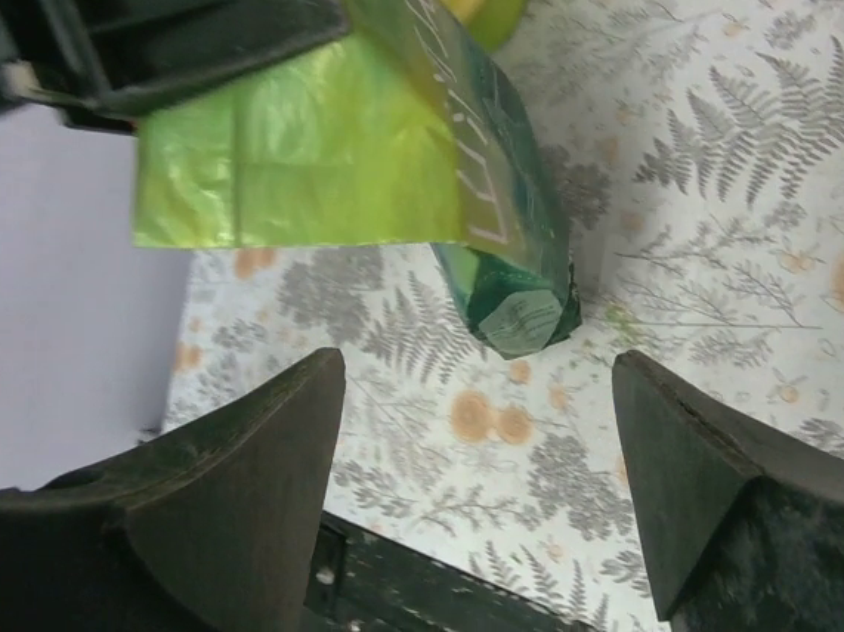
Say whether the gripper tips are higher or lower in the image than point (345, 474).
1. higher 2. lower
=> 1.
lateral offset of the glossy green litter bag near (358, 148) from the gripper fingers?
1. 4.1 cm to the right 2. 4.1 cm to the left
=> 2.
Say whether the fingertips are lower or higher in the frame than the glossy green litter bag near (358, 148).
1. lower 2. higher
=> 1.
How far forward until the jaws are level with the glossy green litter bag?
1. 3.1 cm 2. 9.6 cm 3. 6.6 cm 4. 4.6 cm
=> 2.
